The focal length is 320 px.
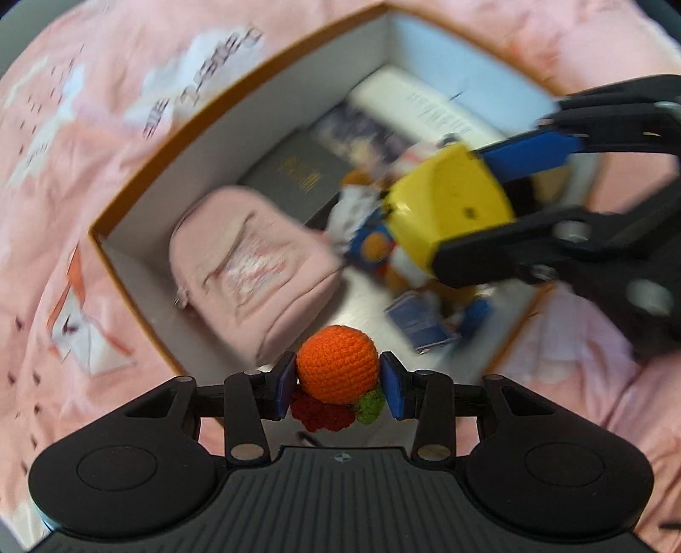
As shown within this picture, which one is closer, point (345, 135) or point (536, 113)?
point (536, 113)

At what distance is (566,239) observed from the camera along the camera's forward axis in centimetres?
7.2

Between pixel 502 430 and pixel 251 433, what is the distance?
5.9cm

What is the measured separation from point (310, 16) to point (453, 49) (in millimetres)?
211

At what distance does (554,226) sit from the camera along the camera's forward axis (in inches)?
2.96

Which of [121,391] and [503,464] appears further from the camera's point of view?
[121,391]

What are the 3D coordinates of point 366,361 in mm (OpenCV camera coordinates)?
(10, 31, 119)

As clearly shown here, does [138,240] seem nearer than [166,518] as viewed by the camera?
No

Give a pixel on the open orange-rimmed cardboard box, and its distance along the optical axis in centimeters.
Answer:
(238,109), 15.5 centimeters

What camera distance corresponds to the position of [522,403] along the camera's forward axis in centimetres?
7.5

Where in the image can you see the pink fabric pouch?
(251, 268)

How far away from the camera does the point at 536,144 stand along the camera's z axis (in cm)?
12.8

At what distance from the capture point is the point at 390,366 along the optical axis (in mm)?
114

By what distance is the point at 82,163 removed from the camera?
7.93 inches

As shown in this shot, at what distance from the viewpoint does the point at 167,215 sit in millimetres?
171

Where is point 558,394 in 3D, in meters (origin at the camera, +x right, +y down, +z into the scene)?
(0.160, 0.083, 0.182)

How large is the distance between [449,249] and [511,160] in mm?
81

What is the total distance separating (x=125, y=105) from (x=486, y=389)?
350mm

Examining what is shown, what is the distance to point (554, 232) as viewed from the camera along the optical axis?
0.076 metres
